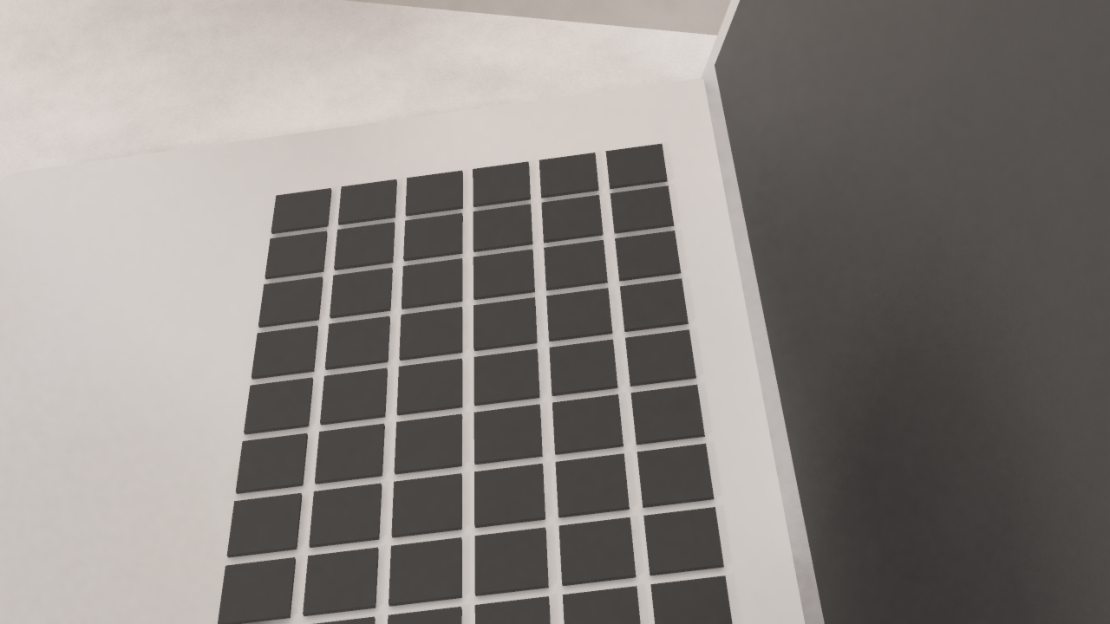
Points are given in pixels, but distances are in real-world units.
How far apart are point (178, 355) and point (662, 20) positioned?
252 mm

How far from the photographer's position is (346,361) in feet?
1.34

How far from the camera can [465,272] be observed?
429 mm

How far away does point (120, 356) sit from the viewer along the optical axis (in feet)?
1.39

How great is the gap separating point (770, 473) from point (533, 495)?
0.176 feet

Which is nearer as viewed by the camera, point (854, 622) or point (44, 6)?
point (854, 622)

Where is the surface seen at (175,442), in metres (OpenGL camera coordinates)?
(-0.093, -0.032, -0.397)

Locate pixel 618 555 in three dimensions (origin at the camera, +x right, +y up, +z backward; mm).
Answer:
(14, -53, -352)

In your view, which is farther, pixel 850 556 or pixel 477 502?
pixel 477 502

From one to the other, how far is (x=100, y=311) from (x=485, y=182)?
0.363ft

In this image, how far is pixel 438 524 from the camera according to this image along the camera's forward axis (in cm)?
36.6

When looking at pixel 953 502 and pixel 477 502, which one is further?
pixel 477 502

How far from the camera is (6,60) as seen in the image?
1.841ft

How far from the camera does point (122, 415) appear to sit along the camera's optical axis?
1.335 feet

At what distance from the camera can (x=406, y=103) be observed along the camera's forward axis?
0.51 m

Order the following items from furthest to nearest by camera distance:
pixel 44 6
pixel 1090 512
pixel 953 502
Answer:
pixel 44 6 > pixel 953 502 > pixel 1090 512

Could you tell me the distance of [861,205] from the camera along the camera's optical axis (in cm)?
33.9

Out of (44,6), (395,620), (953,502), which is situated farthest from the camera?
(44,6)

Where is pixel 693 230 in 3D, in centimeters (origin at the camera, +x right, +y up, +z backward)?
(3.7, 2.1, -42.8)

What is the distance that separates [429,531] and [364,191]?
12.8 centimetres

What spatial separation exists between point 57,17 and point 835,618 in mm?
386

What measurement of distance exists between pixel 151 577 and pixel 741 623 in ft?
0.44

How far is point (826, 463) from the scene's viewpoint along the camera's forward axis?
1.100ft
